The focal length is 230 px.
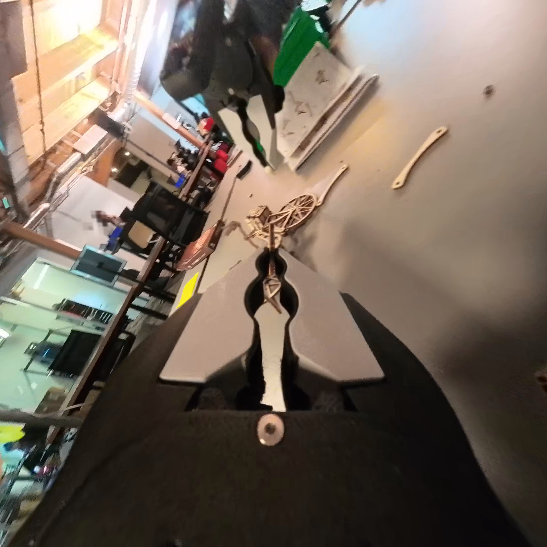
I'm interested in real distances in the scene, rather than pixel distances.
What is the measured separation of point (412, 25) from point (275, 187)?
0.27 m

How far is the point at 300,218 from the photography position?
0.28 metres

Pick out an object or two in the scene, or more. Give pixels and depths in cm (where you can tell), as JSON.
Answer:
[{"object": "booklet", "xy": [319, 97], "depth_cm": 39.7}, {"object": "thin wooden strip", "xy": [272, 284]}]

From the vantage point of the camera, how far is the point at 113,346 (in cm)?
256.4

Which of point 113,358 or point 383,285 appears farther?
point 113,358

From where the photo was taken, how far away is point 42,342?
471.9 cm

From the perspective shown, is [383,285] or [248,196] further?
[248,196]

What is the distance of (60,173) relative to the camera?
15.589 feet

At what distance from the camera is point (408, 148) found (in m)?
0.20

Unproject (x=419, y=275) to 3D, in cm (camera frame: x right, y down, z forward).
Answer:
(9.4, 0.1, 14.7)

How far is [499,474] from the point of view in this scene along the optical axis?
0.292ft

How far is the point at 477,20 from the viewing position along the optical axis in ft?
0.69

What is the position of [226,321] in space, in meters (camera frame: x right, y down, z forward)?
(-0.017, 0.017, 0.082)

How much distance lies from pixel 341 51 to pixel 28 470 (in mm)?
7324

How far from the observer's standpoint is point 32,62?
3.10 metres

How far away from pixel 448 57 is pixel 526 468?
31.5 centimetres

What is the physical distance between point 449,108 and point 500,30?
6.9cm

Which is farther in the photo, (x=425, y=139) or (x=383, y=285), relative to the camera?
(x=425, y=139)
